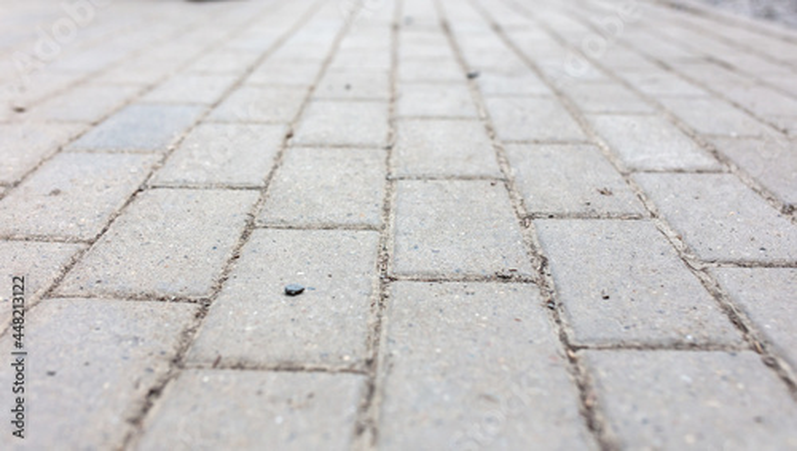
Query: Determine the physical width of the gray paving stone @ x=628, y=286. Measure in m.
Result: 0.087 m
